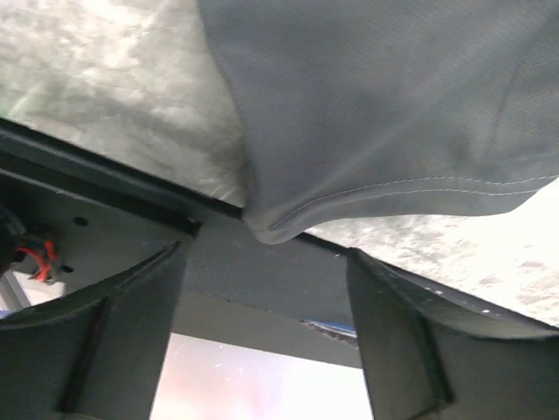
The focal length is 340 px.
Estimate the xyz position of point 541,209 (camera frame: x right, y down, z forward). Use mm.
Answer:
(133, -1, 171)

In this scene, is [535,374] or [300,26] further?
[300,26]

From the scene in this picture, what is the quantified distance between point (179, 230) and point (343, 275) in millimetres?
98

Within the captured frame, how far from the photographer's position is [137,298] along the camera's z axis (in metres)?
0.101

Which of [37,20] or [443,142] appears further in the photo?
[443,142]

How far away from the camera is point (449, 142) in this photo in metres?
0.140

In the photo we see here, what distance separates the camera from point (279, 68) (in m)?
0.116

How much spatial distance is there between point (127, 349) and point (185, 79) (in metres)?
0.088

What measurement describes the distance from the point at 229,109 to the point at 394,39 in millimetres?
61

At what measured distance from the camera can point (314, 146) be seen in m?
0.139

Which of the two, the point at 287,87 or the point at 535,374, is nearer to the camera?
the point at 535,374

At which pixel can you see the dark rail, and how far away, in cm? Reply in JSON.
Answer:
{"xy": [261, 281], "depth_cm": 20.1}

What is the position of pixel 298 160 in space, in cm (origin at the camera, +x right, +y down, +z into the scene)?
(0.8, -2.2, 14.4)

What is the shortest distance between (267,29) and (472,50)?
69mm

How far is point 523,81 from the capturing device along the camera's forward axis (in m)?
0.122

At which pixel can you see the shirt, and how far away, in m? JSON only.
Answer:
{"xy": [376, 105], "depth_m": 0.127}

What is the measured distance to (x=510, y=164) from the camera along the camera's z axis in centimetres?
14.9

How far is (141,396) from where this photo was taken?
0.345 ft

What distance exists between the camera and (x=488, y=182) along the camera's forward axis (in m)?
0.156
